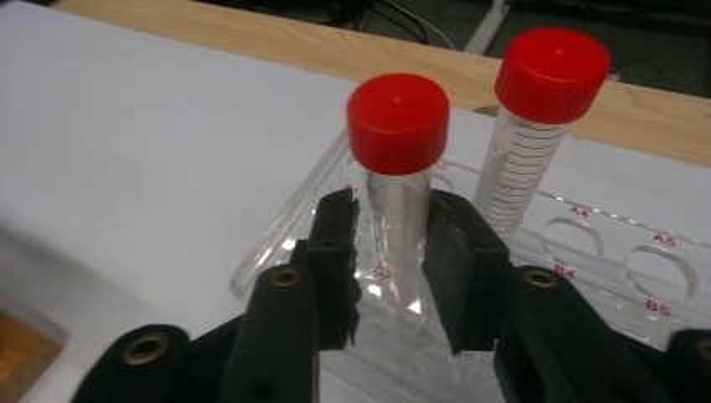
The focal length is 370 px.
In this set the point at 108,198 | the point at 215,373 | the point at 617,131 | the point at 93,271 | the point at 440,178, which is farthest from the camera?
the point at 617,131

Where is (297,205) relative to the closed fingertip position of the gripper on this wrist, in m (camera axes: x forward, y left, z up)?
(0.014, 0.029, 0.005)

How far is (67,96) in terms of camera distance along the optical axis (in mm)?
302

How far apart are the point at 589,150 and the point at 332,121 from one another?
0.545ft

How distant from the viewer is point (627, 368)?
0.051 metres

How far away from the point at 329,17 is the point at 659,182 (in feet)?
4.941

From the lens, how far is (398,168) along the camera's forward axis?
0.199 ft

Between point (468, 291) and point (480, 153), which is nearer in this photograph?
point (468, 291)

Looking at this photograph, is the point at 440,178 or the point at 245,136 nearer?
the point at 440,178

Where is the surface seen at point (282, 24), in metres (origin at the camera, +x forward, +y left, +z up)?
(0.382, 0.076, 0.186)

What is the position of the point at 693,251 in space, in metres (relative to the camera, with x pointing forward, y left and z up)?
(0.108, -0.101, -0.015)

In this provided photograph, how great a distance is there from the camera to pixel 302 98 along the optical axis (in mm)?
275

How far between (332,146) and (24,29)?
0.436 m

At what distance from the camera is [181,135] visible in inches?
10.33

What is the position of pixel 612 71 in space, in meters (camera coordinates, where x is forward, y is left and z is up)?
(1.187, -0.847, 0.425)

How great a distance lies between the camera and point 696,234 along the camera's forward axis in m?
0.187

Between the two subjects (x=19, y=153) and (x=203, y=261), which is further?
(x=19, y=153)

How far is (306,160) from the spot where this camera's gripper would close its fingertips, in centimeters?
13.7

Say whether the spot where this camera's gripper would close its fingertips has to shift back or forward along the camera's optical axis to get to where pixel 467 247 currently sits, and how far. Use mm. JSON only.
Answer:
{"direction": "back", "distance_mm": 39}

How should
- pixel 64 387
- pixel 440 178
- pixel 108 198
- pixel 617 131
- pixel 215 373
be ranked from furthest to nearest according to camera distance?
pixel 617 131
pixel 108 198
pixel 64 387
pixel 440 178
pixel 215 373

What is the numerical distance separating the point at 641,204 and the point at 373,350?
6.61 inches

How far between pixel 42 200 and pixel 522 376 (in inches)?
11.50

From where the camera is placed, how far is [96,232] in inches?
8.59

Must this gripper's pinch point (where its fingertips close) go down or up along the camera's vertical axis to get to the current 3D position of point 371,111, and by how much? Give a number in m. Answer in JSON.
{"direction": "up", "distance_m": 0.020}

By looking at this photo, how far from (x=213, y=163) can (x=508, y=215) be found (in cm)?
19.6

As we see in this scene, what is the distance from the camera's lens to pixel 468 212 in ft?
0.287

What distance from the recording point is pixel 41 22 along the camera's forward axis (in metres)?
0.383
